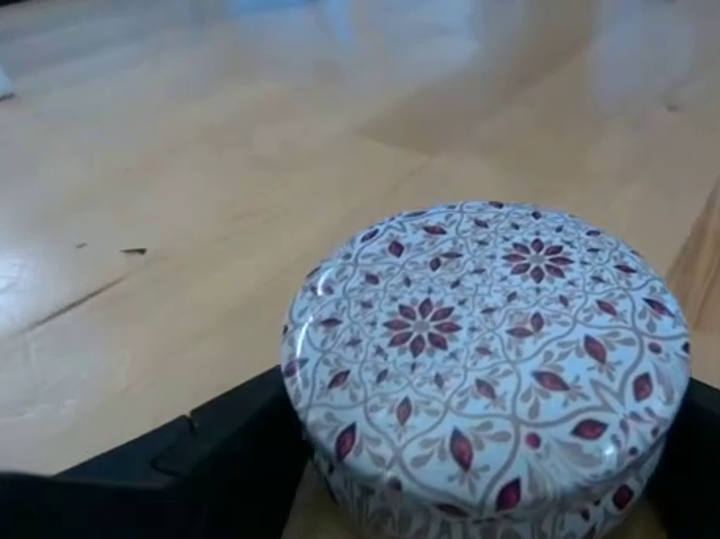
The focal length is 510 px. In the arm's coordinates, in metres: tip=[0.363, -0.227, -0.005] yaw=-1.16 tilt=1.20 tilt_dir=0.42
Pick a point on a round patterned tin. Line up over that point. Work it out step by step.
Round patterned tin: at (486, 370)
Where the gripper would land: (466, 376)
Gap right in the picture ≈ 0.000 m
Gap up in the picture ≈ -0.021 m
Picture right, in the arm's axes = (cos(yaw), sin(yaw)) = (cos(-1.16), sin(-1.16)) = (0.399, -0.917)
Picture up, in the arm's axes = (-sin(yaw), cos(yaw)) = (0.917, 0.399)
Move = gap right · picture right + gap up · picture up = 0.000 · (0.399, -0.917) + (-0.021) · (0.917, 0.399) = (-0.019, -0.008) m
Goal = tip + move = (0.363, -0.227) + (-0.019, -0.008) = (0.344, -0.235) m
Distance to move = √((-0.019)² + (-0.008)²) = 0.021 m
Lined up before the move (within 0.02 m)? 0.021 ≥ 0.02, so no
